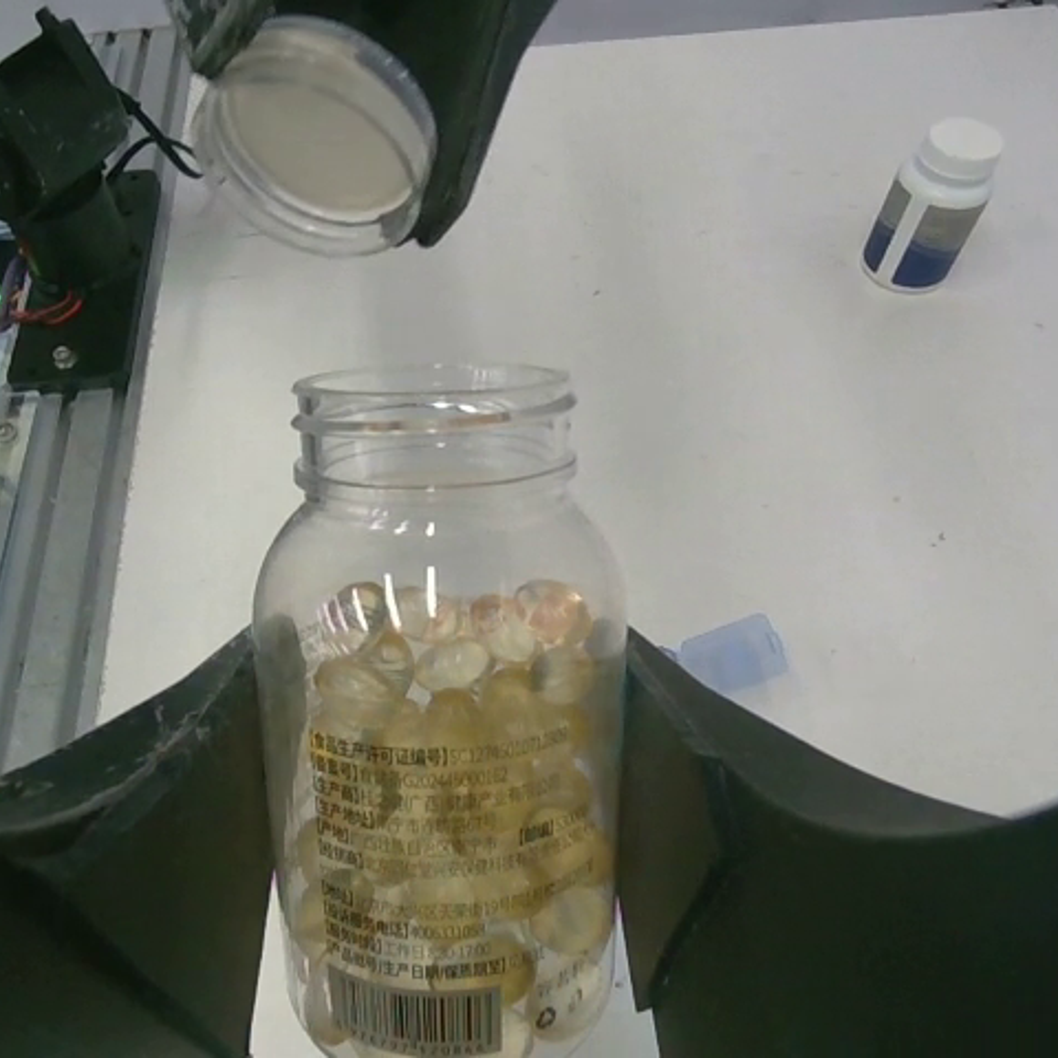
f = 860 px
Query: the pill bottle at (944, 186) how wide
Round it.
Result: 5 centimetres
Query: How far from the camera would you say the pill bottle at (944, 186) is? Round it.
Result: 47 centimetres
